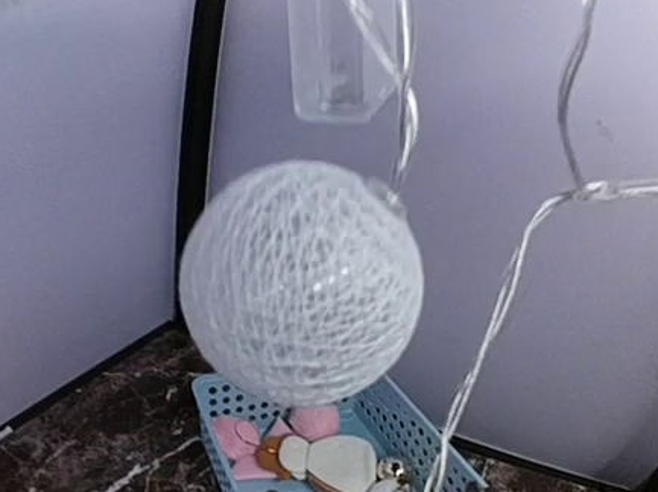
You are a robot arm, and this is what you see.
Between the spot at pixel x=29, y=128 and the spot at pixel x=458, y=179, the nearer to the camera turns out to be the spot at pixel x=29, y=128.
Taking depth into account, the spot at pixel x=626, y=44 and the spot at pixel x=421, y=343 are 434mm apart.
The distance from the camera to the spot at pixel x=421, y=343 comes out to 653mm.
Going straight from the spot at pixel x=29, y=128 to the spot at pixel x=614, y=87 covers 603mm.
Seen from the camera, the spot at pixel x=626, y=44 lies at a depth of 445mm.
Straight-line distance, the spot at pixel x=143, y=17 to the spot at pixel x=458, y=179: 418mm.
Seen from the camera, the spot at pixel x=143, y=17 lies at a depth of 554mm.
